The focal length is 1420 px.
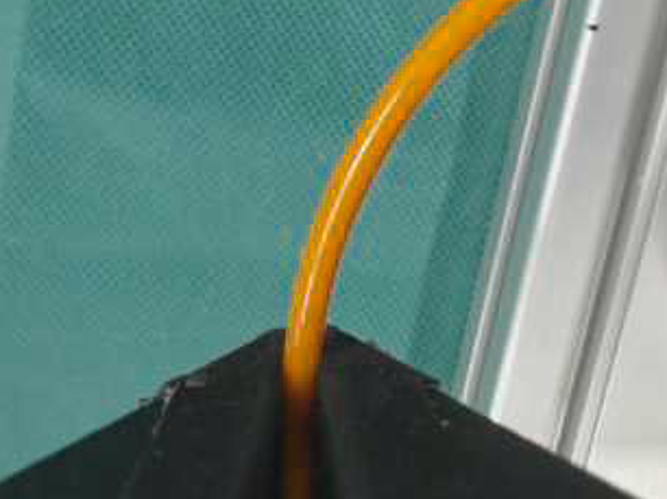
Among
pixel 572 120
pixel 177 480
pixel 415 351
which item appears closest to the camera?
pixel 177 480

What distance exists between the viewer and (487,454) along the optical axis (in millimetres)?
105

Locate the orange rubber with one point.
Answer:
(365,162)

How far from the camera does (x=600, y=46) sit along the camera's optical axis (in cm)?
23.2

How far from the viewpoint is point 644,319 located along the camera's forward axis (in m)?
0.243

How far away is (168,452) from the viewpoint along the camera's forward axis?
0.105m

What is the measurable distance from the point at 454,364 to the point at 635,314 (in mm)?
41

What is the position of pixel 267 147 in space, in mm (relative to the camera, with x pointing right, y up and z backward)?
(-12, 18, -257)

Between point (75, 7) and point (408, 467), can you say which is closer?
point (408, 467)

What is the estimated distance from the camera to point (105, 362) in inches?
10.39

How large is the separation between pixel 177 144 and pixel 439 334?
0.061 m

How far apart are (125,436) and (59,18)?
0.154 m

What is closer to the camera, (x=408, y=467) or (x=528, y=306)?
(x=408, y=467)

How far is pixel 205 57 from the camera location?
253 millimetres

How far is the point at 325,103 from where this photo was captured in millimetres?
256

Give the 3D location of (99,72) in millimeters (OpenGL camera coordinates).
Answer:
(-41, 31, -251)

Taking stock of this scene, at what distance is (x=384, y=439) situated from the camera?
0.110 meters

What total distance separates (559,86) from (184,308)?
0.080 metres
